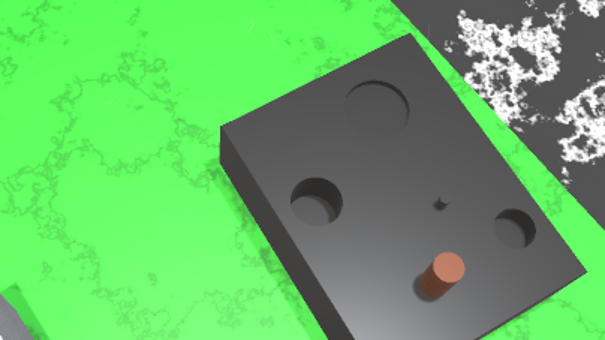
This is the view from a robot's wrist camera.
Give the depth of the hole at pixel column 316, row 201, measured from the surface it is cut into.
0.02 m
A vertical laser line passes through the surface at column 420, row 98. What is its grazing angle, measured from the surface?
90 deg
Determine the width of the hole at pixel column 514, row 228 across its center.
0.02 m
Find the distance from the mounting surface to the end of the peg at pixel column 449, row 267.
0.02 m
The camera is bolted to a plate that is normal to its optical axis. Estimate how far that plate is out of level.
25 deg
